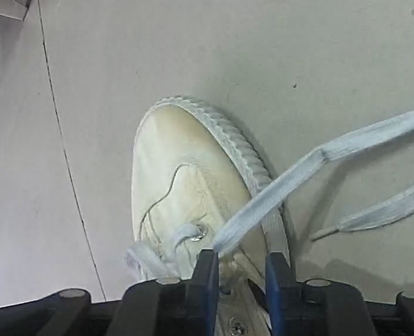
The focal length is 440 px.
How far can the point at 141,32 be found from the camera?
13.65 inches

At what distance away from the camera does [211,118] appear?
220 millimetres

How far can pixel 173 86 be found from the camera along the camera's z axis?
0.988 feet

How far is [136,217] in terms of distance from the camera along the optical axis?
0.820 ft

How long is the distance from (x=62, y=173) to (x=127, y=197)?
0.502 ft

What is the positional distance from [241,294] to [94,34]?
351mm

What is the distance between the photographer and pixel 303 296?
0.10 meters

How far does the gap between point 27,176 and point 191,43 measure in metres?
0.38

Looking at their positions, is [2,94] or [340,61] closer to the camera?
[340,61]

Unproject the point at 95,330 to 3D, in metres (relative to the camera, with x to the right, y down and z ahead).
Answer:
(-0.024, 0.034, 0.086)

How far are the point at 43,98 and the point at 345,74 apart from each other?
1.471ft

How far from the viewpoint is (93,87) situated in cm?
41.1

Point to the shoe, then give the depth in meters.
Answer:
(195,181), 0.210 meters

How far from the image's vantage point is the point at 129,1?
37.2 centimetres

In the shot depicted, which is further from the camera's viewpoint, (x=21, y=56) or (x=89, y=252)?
(x=21, y=56)

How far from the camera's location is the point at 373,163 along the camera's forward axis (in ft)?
0.58

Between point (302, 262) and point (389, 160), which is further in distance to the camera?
point (302, 262)

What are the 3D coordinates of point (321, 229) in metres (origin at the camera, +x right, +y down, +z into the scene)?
(0.052, 0.028, 0.194)
